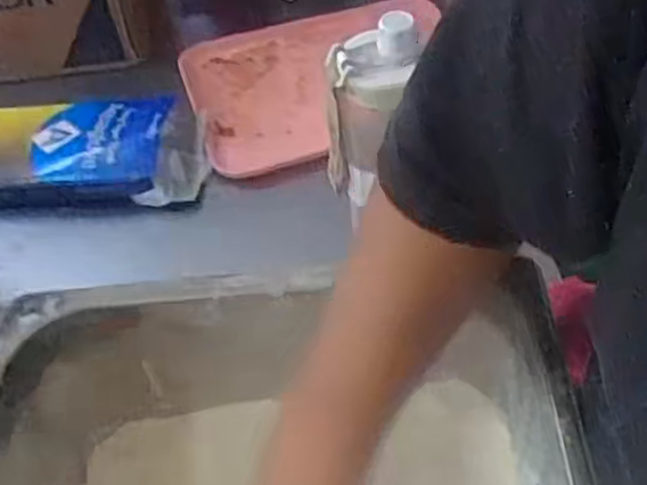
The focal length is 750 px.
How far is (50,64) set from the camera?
86.0cm

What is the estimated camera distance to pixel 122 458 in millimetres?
571

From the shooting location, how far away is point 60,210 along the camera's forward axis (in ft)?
2.42

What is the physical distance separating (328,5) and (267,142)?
0.30m

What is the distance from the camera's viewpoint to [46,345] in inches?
19.39

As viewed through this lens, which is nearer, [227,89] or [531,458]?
[531,458]

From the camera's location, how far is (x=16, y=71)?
86.4cm

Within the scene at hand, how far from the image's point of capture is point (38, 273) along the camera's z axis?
72.3 centimetres

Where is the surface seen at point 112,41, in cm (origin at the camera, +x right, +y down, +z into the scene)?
(-21.7, -21.7, 84.7)

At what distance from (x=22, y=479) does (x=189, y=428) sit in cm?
10.0

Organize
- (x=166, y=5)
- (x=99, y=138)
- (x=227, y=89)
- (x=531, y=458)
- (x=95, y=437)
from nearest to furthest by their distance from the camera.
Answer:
1. (x=531, y=458)
2. (x=95, y=437)
3. (x=99, y=138)
4. (x=227, y=89)
5. (x=166, y=5)

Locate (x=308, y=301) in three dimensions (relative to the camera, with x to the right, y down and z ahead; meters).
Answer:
(-0.007, 0.035, 0.494)

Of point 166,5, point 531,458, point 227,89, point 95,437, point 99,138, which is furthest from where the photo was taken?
point 166,5

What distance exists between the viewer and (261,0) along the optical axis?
971mm

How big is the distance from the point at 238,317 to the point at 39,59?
19.22 inches

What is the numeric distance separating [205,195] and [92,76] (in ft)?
0.76

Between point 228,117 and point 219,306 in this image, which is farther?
point 228,117

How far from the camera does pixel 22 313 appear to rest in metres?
0.49

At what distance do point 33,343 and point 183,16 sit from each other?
0.56 m

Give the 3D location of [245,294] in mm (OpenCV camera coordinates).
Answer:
(-44, 30, 490)

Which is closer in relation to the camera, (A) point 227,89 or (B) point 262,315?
(B) point 262,315

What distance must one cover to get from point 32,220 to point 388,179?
44.0cm

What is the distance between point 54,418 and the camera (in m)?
0.56
